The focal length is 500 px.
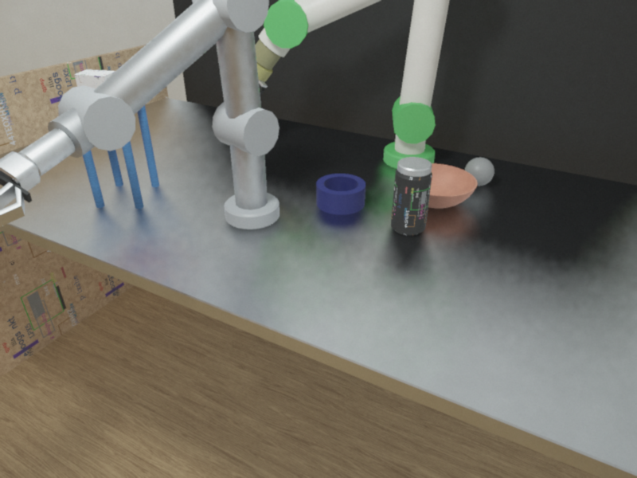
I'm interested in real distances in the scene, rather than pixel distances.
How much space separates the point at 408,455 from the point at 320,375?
360 mm

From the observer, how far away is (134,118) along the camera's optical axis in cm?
82.4

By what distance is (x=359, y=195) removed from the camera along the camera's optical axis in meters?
1.06

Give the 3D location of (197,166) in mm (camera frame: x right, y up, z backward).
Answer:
(-316, 190, -1289)

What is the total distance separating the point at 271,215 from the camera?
3.330 ft

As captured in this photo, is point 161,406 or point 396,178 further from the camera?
point 161,406

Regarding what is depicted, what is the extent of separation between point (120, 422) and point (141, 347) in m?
0.30

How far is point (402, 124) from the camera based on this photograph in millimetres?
1209

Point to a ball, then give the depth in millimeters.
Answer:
(480, 170), 1145 millimeters

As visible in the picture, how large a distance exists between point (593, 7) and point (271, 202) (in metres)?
0.90

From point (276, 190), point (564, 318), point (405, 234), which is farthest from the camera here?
point (276, 190)

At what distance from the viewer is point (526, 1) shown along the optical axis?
4.052ft

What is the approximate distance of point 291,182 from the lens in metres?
1.20

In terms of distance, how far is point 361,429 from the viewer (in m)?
1.37

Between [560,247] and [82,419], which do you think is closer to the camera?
[560,247]

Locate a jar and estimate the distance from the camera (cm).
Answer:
[411, 195], 94.0 cm

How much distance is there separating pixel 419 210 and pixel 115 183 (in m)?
0.72

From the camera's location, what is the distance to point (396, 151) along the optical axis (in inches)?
50.42

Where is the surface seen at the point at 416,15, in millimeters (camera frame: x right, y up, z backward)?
(218, 500, -1109)
